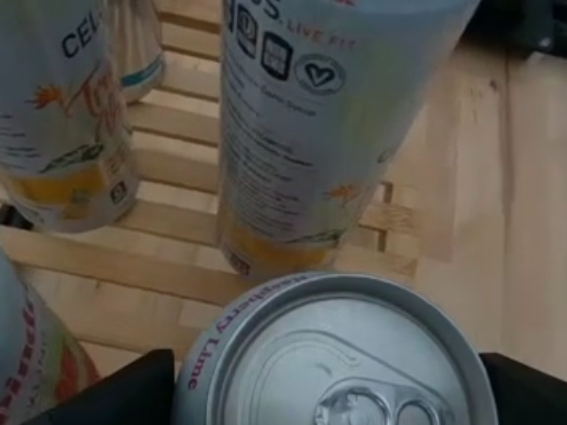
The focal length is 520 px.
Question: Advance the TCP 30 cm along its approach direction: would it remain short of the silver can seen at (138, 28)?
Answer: no

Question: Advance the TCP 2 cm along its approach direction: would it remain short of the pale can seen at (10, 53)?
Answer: yes

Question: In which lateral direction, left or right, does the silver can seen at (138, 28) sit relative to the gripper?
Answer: left

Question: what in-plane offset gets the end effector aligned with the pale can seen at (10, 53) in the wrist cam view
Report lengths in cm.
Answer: 8.1 cm left, then 6.7 cm up

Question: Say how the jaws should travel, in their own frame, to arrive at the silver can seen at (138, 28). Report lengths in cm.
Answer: 7.6 cm left, then 8.6 cm up, then 15.2 cm forward

